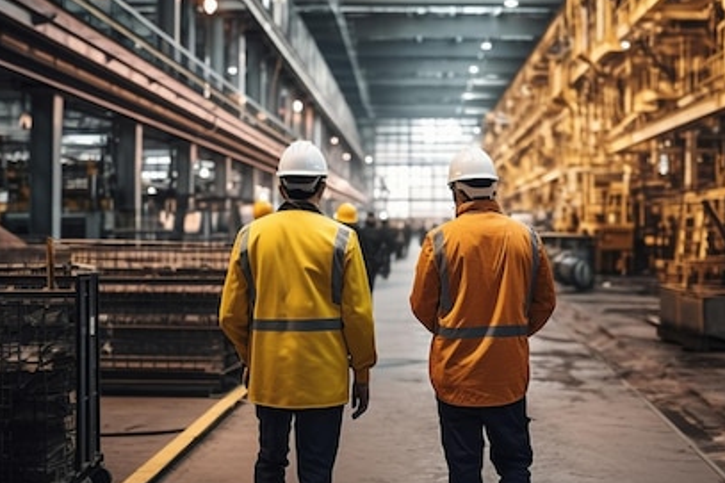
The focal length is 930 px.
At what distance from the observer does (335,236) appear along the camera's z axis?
4147mm

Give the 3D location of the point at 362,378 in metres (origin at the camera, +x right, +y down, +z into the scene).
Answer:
(0.00, 0.62, 4.21)

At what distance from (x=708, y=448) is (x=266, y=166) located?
30.4m

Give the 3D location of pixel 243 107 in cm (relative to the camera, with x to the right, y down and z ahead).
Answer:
(-359, -404, 2837)

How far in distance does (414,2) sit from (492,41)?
15683 mm

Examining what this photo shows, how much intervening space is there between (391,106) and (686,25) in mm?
49681

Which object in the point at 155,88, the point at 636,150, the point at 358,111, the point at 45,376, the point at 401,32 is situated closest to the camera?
the point at 45,376

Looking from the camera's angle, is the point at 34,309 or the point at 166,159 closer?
the point at 34,309

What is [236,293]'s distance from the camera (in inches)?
165

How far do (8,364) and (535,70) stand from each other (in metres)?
43.4

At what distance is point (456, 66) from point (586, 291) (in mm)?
32503

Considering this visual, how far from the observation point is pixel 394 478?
6.10 meters

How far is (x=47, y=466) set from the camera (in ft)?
16.1

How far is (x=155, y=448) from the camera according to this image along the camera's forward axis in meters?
6.83

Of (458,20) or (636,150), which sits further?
(458,20)

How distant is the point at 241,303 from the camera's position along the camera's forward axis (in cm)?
420

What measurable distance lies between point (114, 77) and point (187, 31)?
33.5ft

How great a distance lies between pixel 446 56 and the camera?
50591 mm

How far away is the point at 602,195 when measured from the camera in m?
29.5

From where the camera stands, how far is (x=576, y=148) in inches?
1393

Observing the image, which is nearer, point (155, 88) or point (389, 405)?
point (389, 405)

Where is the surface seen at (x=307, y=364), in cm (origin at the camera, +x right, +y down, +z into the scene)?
(-24, 53, 402)

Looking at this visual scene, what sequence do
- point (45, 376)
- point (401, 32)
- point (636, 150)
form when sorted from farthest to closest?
point (401, 32) > point (636, 150) > point (45, 376)
